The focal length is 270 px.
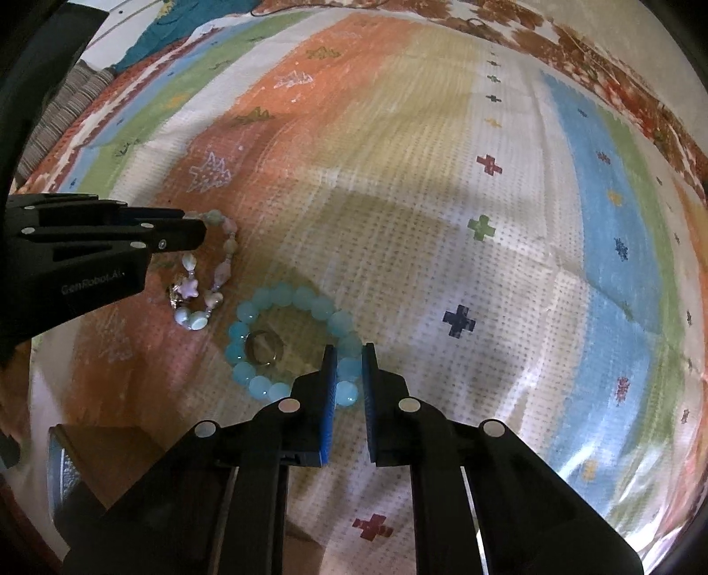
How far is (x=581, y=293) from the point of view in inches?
5.03

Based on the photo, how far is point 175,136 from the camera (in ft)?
0.598

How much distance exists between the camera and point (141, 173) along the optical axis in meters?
0.171

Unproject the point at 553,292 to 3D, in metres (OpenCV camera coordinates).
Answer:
(0.117, 0.002, 0.129)

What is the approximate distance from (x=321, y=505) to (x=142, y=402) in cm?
12.0

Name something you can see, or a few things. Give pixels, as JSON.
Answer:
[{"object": "bedspread", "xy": [589, 442]}]

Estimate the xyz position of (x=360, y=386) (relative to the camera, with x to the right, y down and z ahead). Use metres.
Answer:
(0.003, 0.045, 0.120)

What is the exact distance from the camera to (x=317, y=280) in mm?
138

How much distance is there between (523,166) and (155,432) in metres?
0.306

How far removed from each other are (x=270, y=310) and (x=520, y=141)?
0.747ft

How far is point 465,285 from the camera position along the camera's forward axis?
0.132 m

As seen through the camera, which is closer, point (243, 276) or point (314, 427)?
point (314, 427)

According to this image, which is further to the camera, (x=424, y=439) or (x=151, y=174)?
(x=151, y=174)

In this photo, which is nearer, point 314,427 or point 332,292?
point 314,427

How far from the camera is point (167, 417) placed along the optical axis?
0.382ft

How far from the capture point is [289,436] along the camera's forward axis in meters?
0.068

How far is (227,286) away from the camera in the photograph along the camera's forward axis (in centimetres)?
14.1

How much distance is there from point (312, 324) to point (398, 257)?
0.181ft
